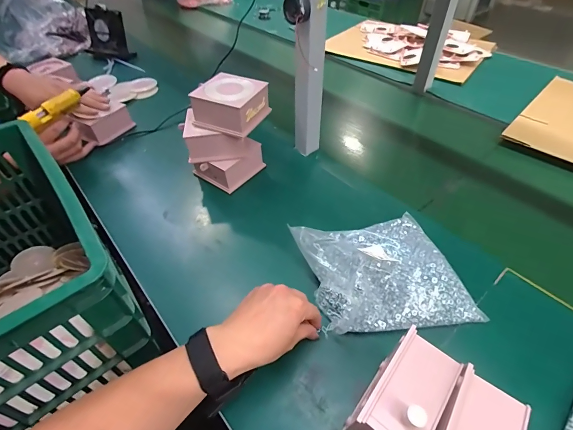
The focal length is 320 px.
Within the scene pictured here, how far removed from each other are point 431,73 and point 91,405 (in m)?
0.97

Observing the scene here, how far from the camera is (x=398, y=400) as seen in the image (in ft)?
0.94

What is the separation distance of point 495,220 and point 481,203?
0.131 feet

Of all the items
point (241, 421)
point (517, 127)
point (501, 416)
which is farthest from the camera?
point (517, 127)

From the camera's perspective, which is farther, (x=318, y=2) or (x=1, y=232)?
(x=1, y=232)

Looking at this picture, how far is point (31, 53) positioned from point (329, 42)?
1.01 m

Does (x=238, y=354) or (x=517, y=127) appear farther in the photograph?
(x=517, y=127)

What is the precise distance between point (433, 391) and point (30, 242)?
810 millimetres

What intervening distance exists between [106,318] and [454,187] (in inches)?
24.39

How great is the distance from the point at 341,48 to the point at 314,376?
1012 millimetres

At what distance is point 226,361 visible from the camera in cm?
32.5

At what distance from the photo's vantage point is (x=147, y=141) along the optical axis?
761mm

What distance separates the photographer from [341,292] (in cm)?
45.5

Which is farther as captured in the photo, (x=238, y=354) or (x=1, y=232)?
(x=1, y=232)

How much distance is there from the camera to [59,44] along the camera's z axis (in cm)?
110.4

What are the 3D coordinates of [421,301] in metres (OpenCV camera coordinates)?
(0.176, 0.112, 0.420)

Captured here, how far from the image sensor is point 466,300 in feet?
1.42

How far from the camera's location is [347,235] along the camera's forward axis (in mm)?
494

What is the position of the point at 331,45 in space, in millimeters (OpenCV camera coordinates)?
(150, -568, 1082)

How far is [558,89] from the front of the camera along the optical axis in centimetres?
86.1

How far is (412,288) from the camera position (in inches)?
16.86

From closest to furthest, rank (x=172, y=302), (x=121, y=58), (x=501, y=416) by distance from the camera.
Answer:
1. (x=501, y=416)
2. (x=172, y=302)
3. (x=121, y=58)

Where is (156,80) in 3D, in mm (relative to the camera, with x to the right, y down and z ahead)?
(-378, -391, 940)
